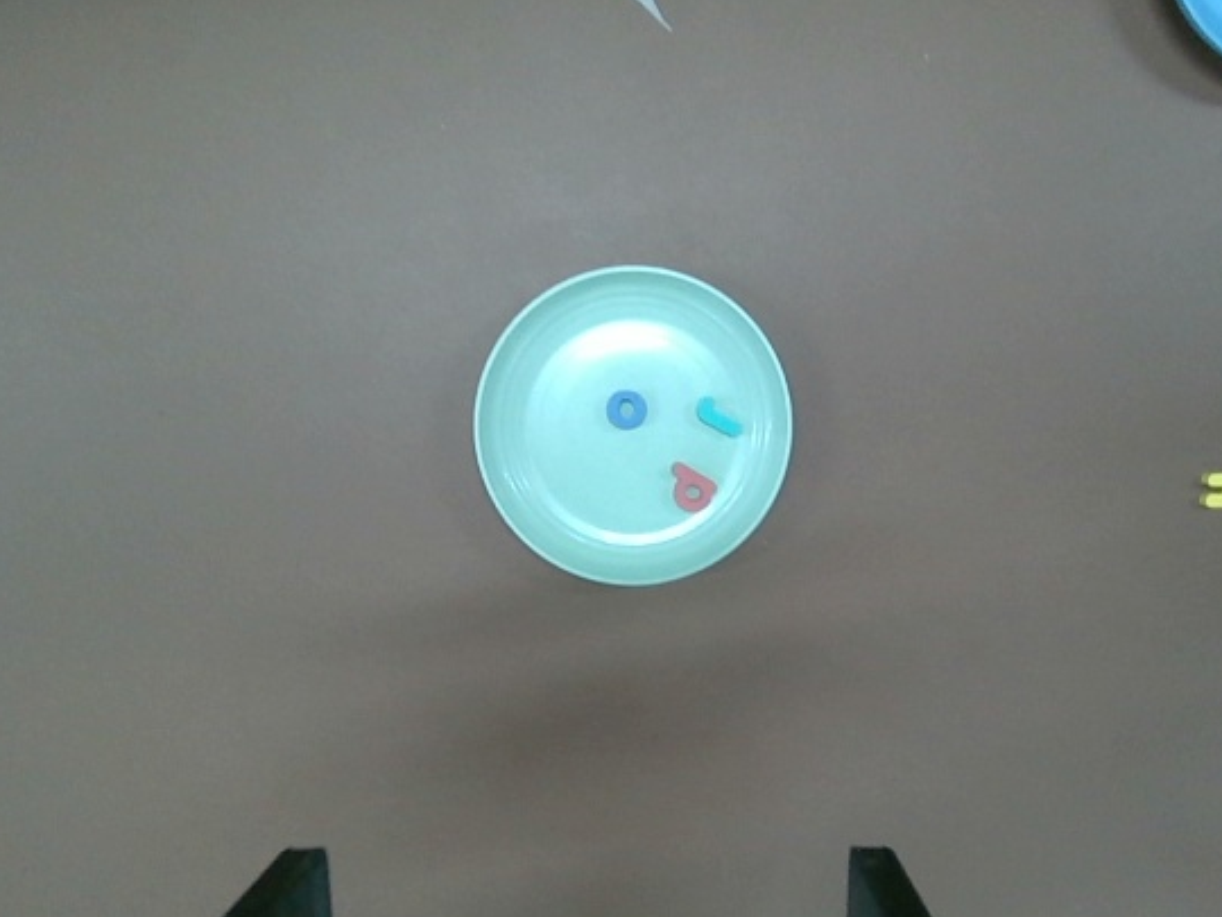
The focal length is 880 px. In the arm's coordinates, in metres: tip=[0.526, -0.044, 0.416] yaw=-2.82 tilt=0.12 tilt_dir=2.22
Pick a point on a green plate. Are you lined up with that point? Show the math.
Green plate: at (569, 492)
Spot straight below the gripper: (605, 500)
Gap right in the picture ≈ -0.023 m
Gap up in the picture ≈ 0.006 m
Picture right, in the arm's axes = (cos(yaw), sin(yaw)) = (cos(-2.82), sin(-2.82)) = (-0.949, -0.316)
Picture up, in the arm's axes = (-sin(yaw), cos(yaw)) = (0.316, -0.949)
Move = gap right · picture right + gap up · picture up = -0.023 · (-0.949, -0.316) + 0.006 · (0.316, -0.949) = (0.024, 0.002) m
New position = tip + move = (0.526, -0.044) + (0.024, 0.002) = (0.550, -0.042) m
Distance to move = √(0.024² + 0.002²) = 0.024 m
Lined up (within 0.02 m)? 0.024 ≥ 0.02, so no
